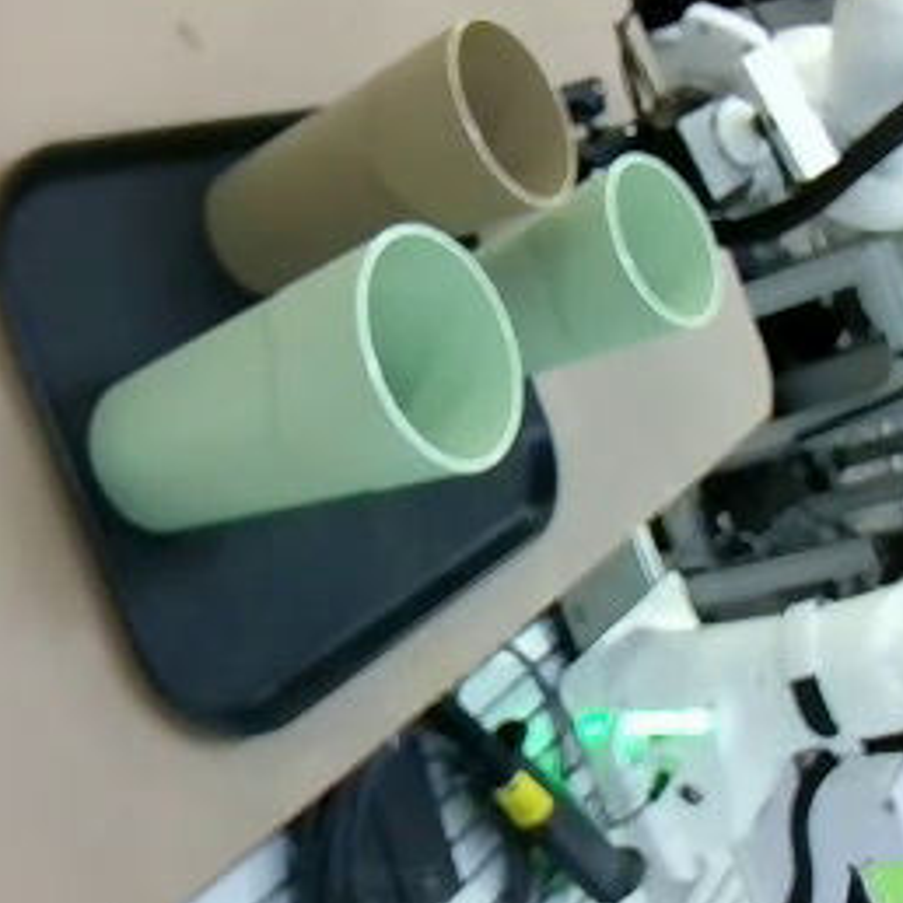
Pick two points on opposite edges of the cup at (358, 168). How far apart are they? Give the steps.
Physical span ~ 16.8 cm
Edges: (208, 224), (553, 97)
Span in pixels = sqrt((553 - 208)**2 + (224 - 97)**2) = 368 px
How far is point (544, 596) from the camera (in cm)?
72.6
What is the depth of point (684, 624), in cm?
110.2
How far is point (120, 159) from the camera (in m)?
0.55
